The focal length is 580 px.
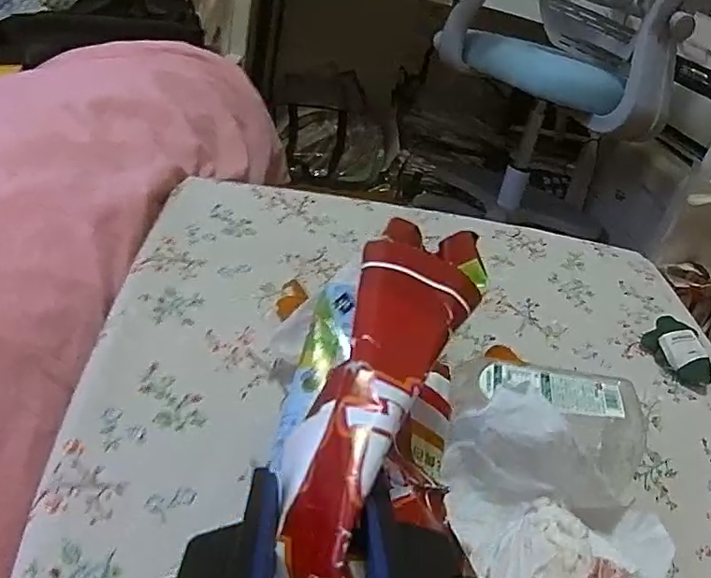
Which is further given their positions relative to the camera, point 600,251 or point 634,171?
point 634,171

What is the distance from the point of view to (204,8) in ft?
3.273

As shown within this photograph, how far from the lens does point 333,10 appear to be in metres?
1.593

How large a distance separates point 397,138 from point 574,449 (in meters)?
1.391

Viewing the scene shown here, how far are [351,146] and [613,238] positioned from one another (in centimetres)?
72.6

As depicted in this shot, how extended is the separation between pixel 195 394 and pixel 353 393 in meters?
0.214

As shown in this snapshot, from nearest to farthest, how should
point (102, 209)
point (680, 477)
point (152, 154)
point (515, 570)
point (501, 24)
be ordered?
1. point (515, 570)
2. point (680, 477)
3. point (102, 209)
4. point (152, 154)
5. point (501, 24)

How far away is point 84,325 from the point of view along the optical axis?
0.338m

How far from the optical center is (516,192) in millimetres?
1176

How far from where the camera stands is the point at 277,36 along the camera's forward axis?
163.1 cm

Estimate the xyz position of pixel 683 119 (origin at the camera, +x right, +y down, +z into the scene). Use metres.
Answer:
(0.715, -0.384, 1.073)

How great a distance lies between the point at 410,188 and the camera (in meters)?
1.560

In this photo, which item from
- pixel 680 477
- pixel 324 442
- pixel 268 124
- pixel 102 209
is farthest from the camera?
pixel 268 124

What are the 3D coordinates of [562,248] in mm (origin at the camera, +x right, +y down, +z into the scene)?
(207, -44, 551)

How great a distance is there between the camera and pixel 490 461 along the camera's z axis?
26.1 centimetres

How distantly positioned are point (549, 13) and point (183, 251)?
0.754 metres

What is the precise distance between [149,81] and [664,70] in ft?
2.508

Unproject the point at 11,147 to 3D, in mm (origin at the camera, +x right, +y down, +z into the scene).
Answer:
(-279, -124, 404)

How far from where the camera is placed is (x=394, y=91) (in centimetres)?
165.8

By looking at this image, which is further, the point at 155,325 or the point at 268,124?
the point at 268,124

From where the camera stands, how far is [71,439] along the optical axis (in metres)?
0.258

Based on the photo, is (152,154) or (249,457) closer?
(249,457)
